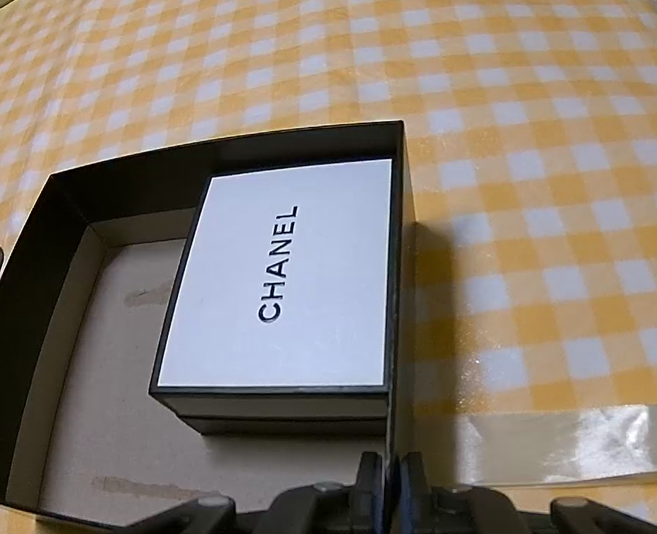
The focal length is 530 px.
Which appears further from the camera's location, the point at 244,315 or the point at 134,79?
the point at 134,79

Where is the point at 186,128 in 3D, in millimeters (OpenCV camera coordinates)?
(-100, -98, 351)

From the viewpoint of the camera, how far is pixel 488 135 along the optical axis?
29.0 cm

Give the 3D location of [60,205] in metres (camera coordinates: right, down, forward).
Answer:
(-0.150, -0.038, 0.267)

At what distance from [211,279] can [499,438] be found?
0.451ft

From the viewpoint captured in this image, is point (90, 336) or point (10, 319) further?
point (90, 336)

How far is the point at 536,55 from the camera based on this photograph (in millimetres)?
319

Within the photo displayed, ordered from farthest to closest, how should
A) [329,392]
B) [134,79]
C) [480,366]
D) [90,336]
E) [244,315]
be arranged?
1. [134,79]
2. [90,336]
3. [480,366]
4. [244,315]
5. [329,392]

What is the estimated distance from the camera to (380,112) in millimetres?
315

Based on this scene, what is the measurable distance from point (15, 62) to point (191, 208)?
38.9cm

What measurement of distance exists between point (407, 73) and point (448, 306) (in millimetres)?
171

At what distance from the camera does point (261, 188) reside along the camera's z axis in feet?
0.78

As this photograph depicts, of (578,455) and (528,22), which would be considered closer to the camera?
(578,455)

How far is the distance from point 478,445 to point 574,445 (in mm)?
41

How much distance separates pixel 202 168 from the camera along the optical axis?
0.821ft

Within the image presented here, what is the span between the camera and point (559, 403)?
0.675ft

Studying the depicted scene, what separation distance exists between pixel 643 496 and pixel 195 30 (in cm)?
45.4

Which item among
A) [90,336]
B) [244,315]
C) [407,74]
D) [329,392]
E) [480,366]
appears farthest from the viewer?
[407,74]

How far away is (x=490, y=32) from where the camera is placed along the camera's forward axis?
338 millimetres

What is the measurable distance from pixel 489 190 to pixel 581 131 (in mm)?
74

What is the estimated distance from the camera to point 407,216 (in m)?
0.21

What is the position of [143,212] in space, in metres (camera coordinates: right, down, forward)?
(-0.103, -0.032, 0.280)

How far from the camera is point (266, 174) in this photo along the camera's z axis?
0.789 ft
